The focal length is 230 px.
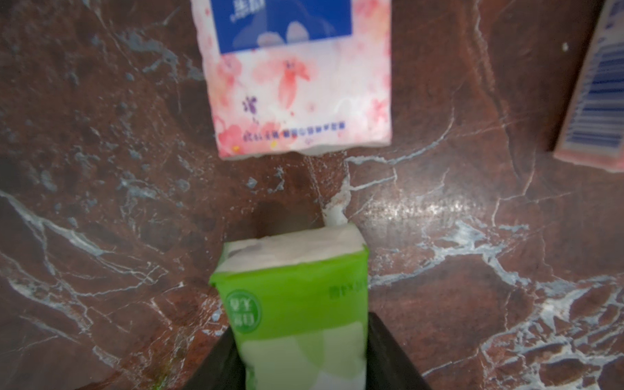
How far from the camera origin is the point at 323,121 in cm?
6.1

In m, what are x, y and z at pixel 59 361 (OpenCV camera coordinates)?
(-0.150, 0.092, 0.133)

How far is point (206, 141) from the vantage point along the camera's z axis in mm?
92

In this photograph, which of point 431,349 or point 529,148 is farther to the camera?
point 431,349

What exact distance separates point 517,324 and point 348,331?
0.110 m

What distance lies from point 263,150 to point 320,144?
0.016 m

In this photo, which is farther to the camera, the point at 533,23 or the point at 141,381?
the point at 141,381

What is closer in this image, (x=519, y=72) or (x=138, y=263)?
(x=519, y=72)

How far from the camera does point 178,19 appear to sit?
0.079 metres

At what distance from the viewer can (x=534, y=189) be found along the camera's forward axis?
9.9 cm

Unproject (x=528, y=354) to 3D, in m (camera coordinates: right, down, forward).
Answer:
(0.118, 0.081, 0.130)

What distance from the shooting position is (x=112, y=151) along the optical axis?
0.093m

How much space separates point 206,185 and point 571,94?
14.4 centimetres

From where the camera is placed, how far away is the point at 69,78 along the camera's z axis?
0.277 feet

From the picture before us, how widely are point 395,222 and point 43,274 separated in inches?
6.88

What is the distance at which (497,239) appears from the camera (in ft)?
0.350

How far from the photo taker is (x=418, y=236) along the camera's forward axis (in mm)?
106
